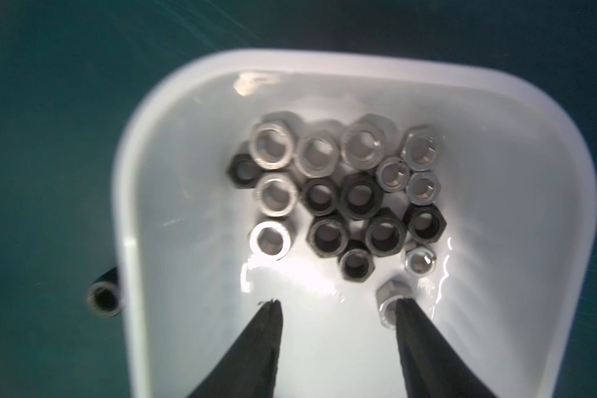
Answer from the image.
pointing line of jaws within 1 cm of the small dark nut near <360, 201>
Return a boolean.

false

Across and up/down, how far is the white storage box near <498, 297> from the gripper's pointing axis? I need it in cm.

Shift 9.2 cm right and 2.1 cm down.

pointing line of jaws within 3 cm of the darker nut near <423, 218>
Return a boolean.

false

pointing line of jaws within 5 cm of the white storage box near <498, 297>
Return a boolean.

false

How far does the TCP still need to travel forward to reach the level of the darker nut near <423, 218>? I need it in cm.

Roughly 5.7 cm ahead of the tips.

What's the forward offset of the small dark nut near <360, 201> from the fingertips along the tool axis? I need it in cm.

6.0 cm.

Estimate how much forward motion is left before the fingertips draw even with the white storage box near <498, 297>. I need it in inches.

1.2 in along the approach axis.

